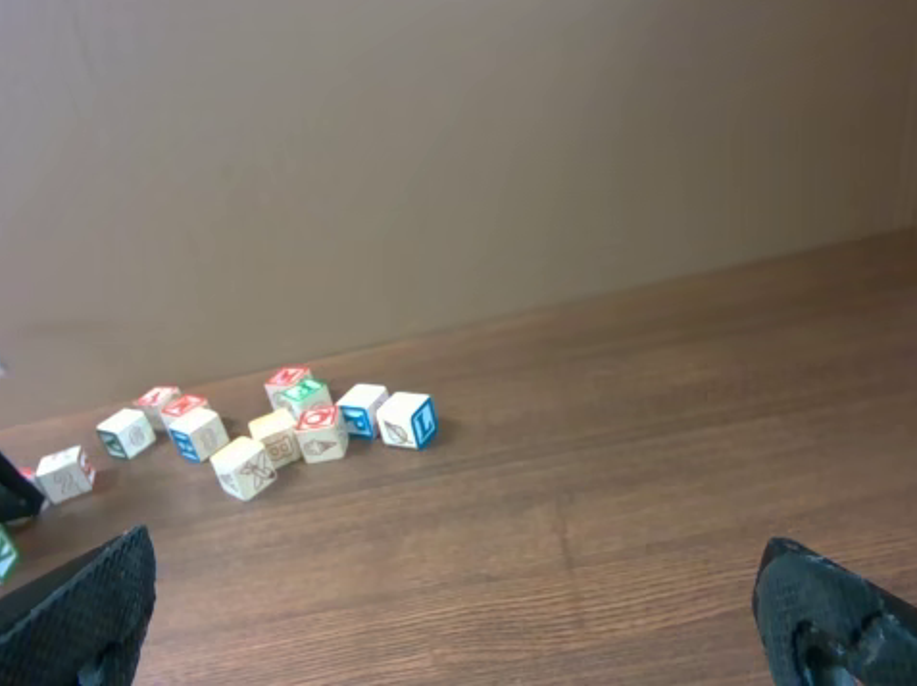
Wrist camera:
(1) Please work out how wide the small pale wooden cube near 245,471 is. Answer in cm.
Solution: Around 3.8 cm.
